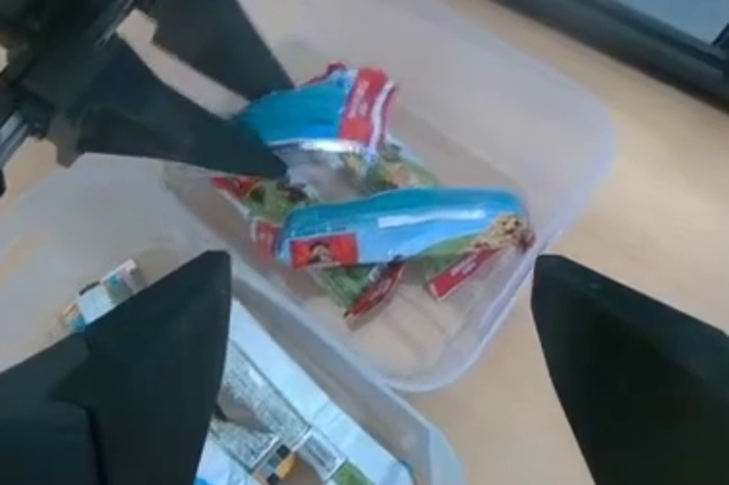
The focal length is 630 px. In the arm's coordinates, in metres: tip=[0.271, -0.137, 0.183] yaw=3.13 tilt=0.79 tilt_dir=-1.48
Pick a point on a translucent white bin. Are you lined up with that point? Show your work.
Translucent white bin: at (76, 227)
Where the gripper would land if lowered vertically: (393, 395)
Offset right in the picture ≈ -0.162 m
Offset up in the picture ≈ 0.085 m
Picture right, in the arm's axes = (cos(yaw), sin(yaw)) = (cos(3.13), sin(3.13)) = (-1.000, 0.012)
Picture up, in the arm's axes = (-sin(yaw), cos(yaw)) = (-0.012, -1.000)
Move = offset right × picture right + offset up × picture up = -0.162 × (-1.000, 0.012) + 0.085 × (-0.012, -1.000) = (0.161, -0.087) m
New position = tip + move = (0.271, -0.137) + (0.161, -0.087) = (0.432, -0.224) m
Distance to move = √(0.161² + (-0.087)²) = 0.183 m
Lined up (within 0.02 m)? 0.183 ≥ 0.02, so no
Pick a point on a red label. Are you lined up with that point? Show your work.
Red label: at (321, 250)
Where the gripper would land if lowered vertically: (393, 395)
Offset right in the picture ≈ -0.029 m
Offset up in the picture ≈ 0.058 m
Picture right, in the arm's axes = (cos(yaw), sin(yaw)) = (cos(3.13), sin(3.13)) = (-1.000, 0.012)
Picture up, in the arm's axes = (-sin(yaw), cos(yaw)) = (-0.012, -1.000)
Move = offset right × picture right + offset up × picture up = -0.029 × (-1.000, 0.012) + 0.058 × (-0.012, -1.000) = (0.028, -0.058) m
New position = tip + move = (0.271, -0.137) + (0.028, -0.058) = (0.299, -0.195) m
Distance to move = √(0.028² + (-0.058)²) = 0.064 m
Lined up (within 0.02 m)? 0.064 ≥ 0.02, so no
